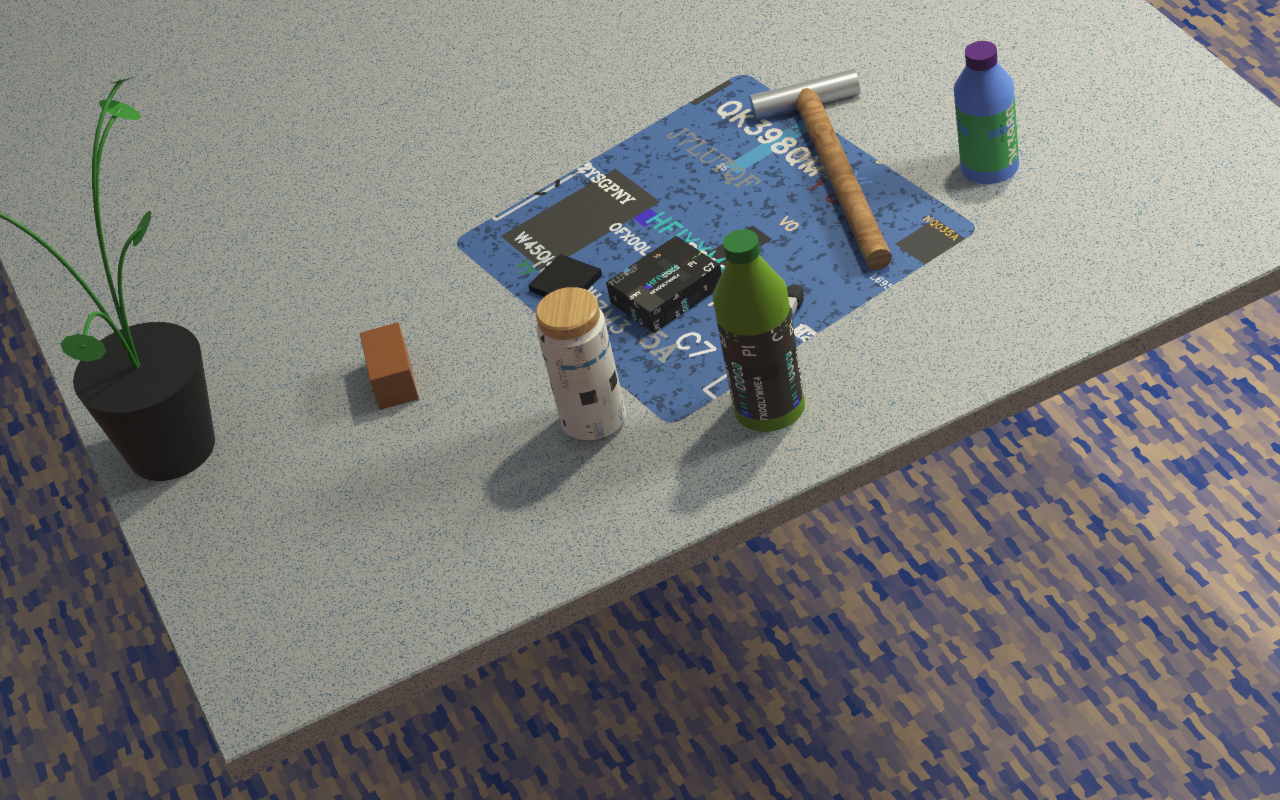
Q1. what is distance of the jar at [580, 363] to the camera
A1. 7 ft or so.

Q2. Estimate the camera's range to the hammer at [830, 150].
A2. Close to 8 ft.

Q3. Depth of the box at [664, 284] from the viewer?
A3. 7 ft from the camera.

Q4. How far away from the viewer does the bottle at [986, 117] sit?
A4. 7 ft.

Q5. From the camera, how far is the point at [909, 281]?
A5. 7 ft, roughly.

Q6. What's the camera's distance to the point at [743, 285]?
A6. It's roughly 7 ft from the lens.

